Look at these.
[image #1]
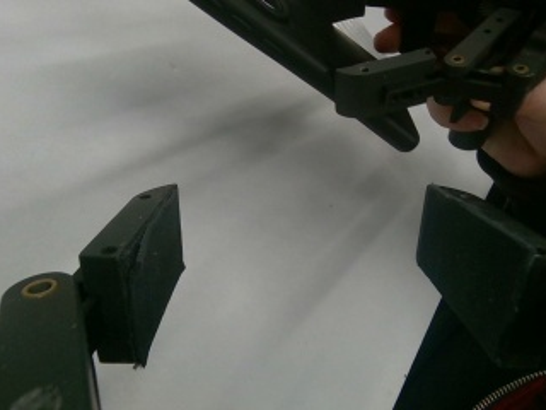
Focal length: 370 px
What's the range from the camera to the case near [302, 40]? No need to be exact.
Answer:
15 cm.
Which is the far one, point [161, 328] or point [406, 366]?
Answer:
Point [406, 366].
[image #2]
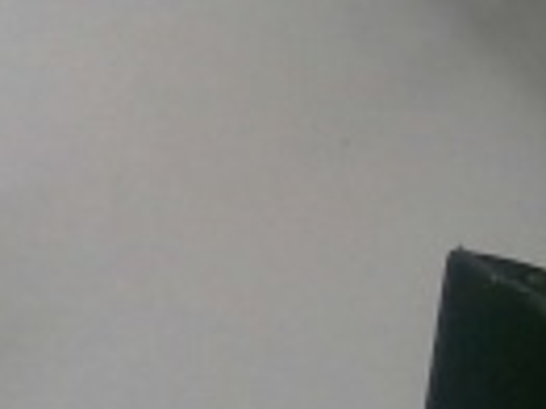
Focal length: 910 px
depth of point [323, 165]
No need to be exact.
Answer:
26 cm.
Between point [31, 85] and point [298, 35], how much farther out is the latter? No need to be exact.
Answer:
8 cm.
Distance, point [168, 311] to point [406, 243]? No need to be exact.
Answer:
9 cm.
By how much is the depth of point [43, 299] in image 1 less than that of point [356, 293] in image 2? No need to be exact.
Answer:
18 cm.
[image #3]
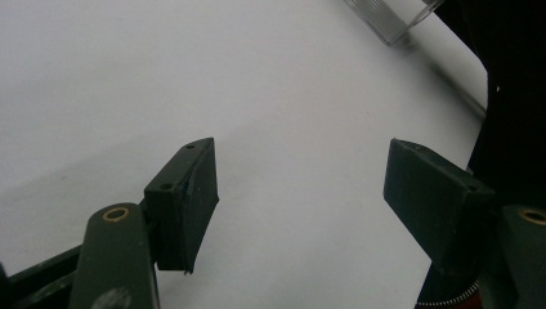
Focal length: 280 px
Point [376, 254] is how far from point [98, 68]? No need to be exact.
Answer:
21 cm.
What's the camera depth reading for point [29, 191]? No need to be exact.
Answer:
12 cm.
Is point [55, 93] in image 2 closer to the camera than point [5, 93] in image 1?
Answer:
No.
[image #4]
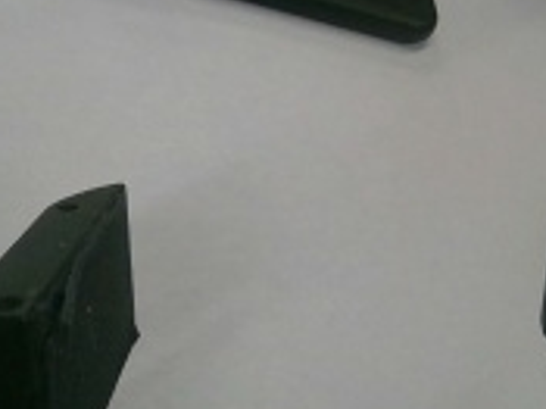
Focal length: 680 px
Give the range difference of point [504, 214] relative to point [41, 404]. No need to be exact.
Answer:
16 cm.
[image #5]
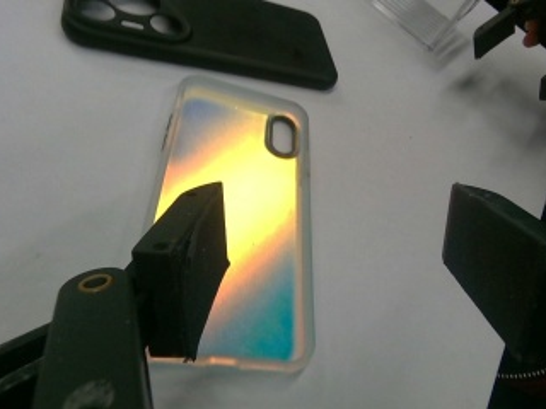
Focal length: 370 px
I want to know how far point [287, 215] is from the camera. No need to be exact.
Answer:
19 cm.
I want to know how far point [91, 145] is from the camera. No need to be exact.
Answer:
17 cm.
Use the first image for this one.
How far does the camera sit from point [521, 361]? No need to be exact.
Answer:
8 cm.
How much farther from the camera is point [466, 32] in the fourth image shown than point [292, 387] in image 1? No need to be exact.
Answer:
8 cm.
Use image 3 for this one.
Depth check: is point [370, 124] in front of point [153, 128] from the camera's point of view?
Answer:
No.
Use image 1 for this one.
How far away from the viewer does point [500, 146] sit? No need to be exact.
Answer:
24 cm.
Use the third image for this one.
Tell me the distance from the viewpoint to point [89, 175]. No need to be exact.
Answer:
13 cm.
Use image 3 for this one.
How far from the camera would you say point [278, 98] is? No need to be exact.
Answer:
21 cm.
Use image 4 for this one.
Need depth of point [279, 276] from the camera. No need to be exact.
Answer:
18 cm.
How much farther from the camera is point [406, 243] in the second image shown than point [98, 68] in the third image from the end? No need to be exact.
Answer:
11 cm.
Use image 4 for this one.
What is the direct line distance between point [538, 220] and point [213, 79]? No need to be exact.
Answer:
12 cm.
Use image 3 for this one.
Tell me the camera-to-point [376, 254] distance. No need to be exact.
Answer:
19 cm.
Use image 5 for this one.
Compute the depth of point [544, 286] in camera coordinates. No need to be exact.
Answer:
7 cm.
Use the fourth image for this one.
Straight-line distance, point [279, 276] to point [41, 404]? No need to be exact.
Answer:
12 cm.
